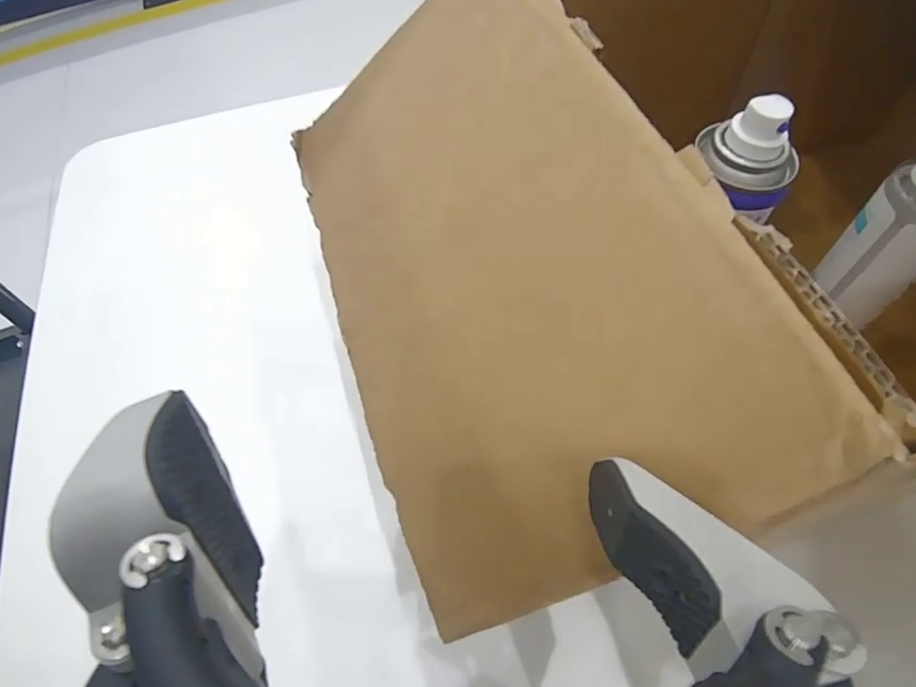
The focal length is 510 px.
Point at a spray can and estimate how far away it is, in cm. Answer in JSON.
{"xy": [750, 155], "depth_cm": 19.8}
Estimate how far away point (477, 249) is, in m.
0.166
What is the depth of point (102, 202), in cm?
36.4
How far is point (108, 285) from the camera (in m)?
0.328
